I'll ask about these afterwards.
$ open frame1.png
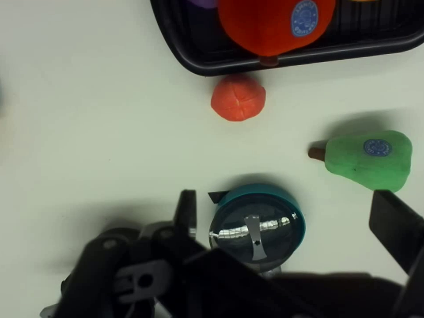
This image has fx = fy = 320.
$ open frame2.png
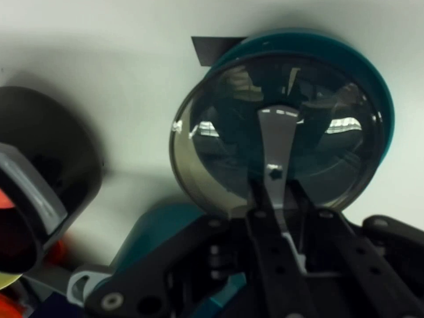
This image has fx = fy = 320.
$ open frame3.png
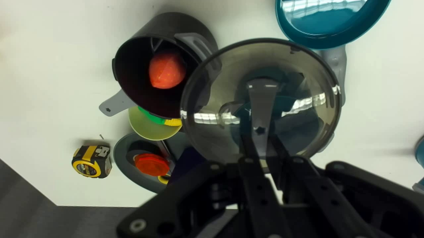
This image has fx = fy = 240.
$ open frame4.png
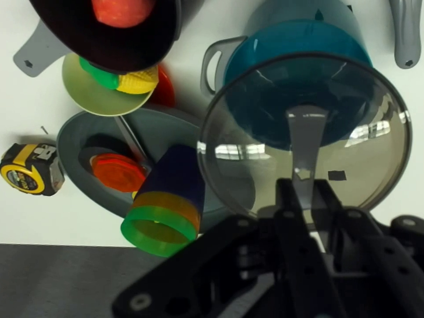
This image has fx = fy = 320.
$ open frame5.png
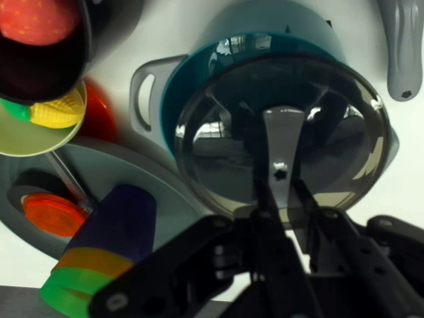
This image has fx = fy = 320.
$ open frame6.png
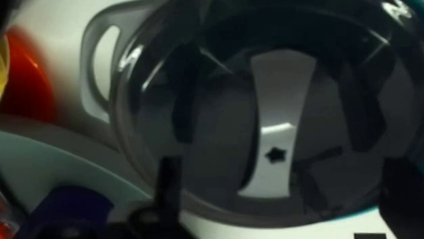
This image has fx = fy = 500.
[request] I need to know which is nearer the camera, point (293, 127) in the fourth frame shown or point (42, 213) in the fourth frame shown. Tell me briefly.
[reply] Point (293, 127) in the fourth frame shown, it seems.
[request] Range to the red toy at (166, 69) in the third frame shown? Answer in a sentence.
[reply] I'd estimate 30.4 cm.
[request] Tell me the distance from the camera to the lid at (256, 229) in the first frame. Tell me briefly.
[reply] 38.1 cm, roughly.
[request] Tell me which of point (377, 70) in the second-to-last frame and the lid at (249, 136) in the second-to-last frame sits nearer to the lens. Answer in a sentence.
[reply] It's the lid at (249, 136) in the second-to-last frame.
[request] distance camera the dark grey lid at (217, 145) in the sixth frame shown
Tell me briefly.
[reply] Around 17.3 cm.
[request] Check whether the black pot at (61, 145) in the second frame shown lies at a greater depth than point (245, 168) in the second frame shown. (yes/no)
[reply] Yes.
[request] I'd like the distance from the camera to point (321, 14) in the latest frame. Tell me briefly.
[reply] About 14.1 cm from the camera.
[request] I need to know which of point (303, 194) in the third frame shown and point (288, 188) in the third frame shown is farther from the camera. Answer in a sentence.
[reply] Point (288, 188) in the third frame shown is more distant.
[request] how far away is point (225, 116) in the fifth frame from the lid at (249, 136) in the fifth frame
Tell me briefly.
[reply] Close to 1.7 cm.
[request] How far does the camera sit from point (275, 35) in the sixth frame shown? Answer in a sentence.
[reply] The depth is 14.6 cm.
